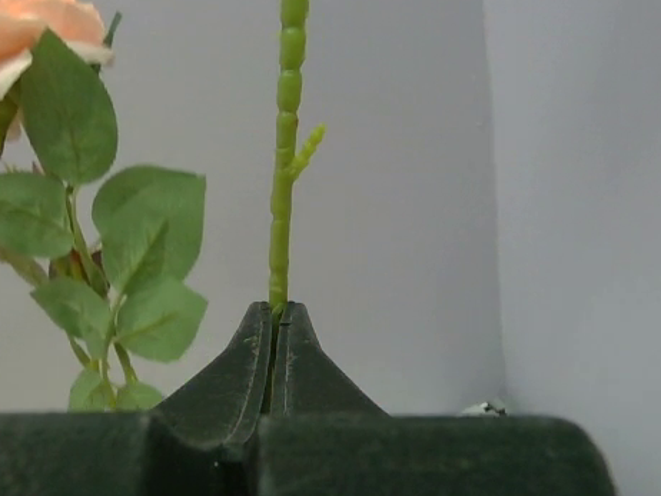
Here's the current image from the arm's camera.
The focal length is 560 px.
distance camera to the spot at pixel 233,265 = 0.502 m.
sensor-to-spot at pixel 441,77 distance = 0.505 m.
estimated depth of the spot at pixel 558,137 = 0.463 m.
